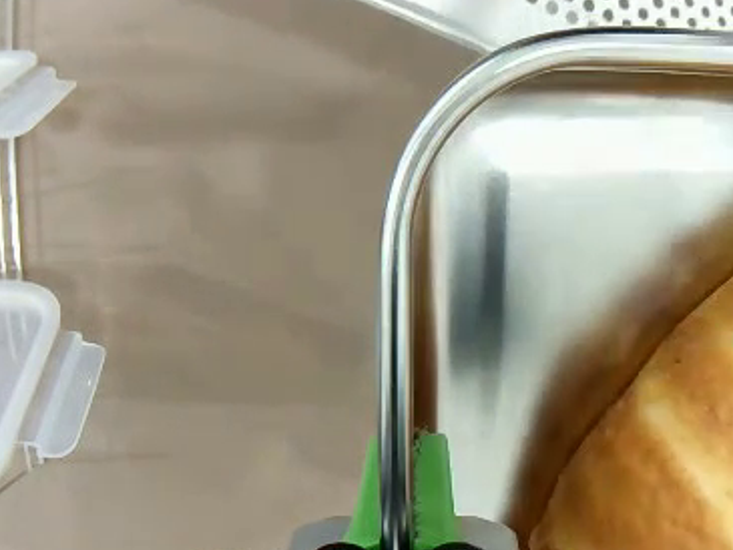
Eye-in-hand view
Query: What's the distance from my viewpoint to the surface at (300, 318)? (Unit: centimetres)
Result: About 37.3 centimetres.
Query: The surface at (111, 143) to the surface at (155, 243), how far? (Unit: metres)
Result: About 0.058 metres.
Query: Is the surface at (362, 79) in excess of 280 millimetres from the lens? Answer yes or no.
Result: Yes.
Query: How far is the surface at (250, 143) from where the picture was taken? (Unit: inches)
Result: About 14.1 inches.
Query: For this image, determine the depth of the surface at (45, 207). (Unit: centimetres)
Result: About 36.3 centimetres.
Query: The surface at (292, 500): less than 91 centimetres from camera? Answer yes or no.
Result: Yes.
